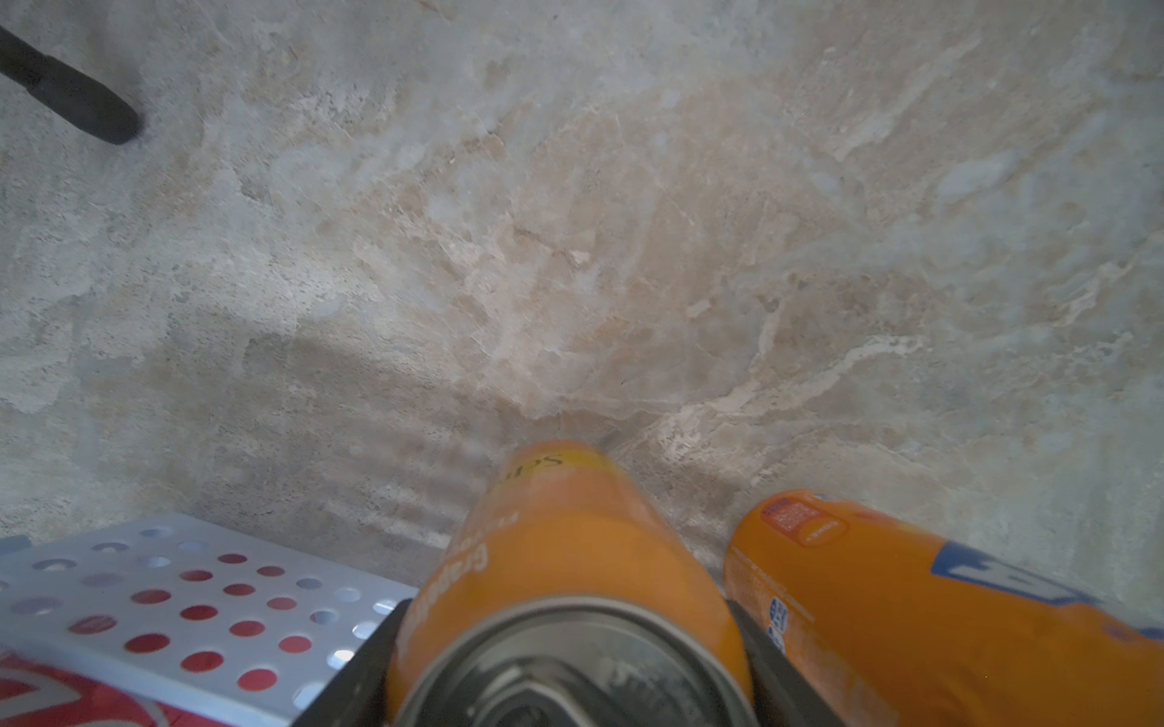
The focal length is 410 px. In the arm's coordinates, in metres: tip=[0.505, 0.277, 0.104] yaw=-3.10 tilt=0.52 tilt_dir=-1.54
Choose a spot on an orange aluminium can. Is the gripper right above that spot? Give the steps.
Orange aluminium can: pixel (927, 634)
Where the gripper would land: (565, 524)
Gap right in the picture ≈ 0.077 m
Gap up in the picture ≈ 0.001 m
Picture right, in the arm's axes = (cos(yaw), sin(yaw)) = (cos(-3.10), sin(-3.10)) = (-0.999, -0.042)
Picture up, in the arm's axes = (-sin(yaw), cos(yaw)) = (0.042, -0.999)
Move = gap right × picture right + gap up × picture up = 0.077 × (-0.999, -0.042) + 0.001 × (0.042, -0.999) = (-0.077, -0.004) m
Target = tip + move = (0.505, 0.277) + (-0.077, -0.004) = (0.428, 0.273) m
Length of the move = √((-0.077)² + (-0.004)²) = 0.077 m
Lined up (within 0.02 m)? 0.077 ≥ 0.02, so no
